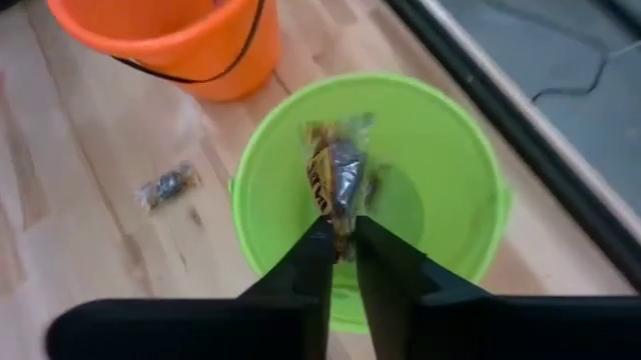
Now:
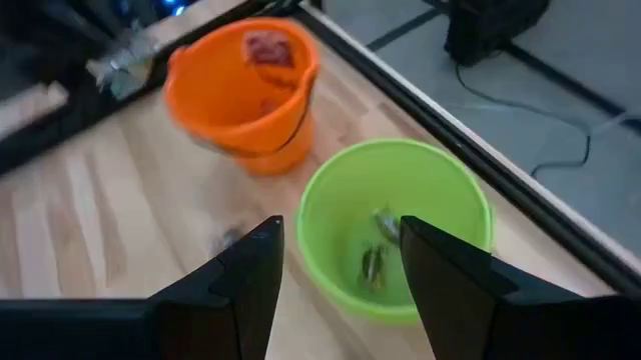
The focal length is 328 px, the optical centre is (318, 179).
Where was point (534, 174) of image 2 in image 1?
[535, 101]
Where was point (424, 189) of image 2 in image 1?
[416, 142]
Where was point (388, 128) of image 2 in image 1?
[380, 47]
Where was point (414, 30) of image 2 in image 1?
out of view
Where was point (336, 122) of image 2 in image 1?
[311, 34]
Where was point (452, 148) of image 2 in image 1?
[459, 80]
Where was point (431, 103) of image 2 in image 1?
[439, 14]
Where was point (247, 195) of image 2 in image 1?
[194, 129]
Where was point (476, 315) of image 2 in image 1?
on the gripper
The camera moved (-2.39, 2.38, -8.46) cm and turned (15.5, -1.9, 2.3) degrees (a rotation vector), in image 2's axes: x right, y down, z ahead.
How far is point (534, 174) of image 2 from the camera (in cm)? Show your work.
Match in image 1: (535, 101)
Lens distortion: small
With the camera's turn undone = (535, 101) rotated by (-15.5, 1.9, -2.3) degrees = (543, 182)
Parallax in x = 543 - 534 = 9 px, too small to triangulate
Estimated depth ~ 124.2 cm
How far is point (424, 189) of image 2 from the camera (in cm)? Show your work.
Match in image 1: (416, 142)
Lens distortion: small
With the camera's turn undone = (416, 142) rotated by (-15.5, 1.9, -2.3) degrees = (429, 227)
Parallax in y = 227 - 189 = 38 px
Pixels from centre = 227 - 179 = 48 px
Depth = (focal length * move down - pixels from centre * move ahead) / parallax = (328 * 2.38 - 48 * (-8.46)) / 38 = (780.64 - (-406.08)) / 38 = 1186.72 / 38 = 31.2 cm
